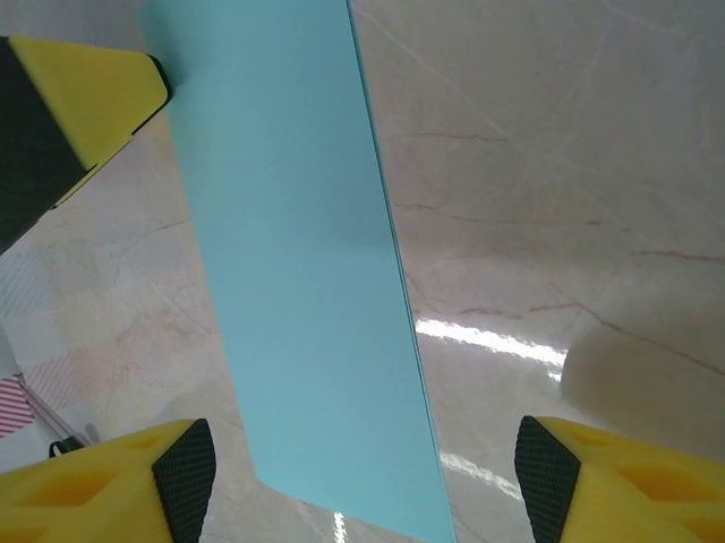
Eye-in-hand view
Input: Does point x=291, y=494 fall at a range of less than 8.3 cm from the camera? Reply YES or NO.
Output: NO
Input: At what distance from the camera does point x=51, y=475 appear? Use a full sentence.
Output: Along the camera's viewing axis, point x=51, y=475 is 6.8 cm out.
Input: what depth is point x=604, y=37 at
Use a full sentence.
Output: Along the camera's viewing axis, point x=604, y=37 is 7.3 cm out.
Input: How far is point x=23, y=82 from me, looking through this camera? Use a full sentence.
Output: Point x=23, y=82 has a depth from the camera of 11.3 cm.
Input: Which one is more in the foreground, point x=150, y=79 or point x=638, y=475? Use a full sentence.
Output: In the comparison between point x=150, y=79 and point x=638, y=475, the closer to the camera is point x=638, y=475.
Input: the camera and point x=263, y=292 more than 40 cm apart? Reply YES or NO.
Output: NO
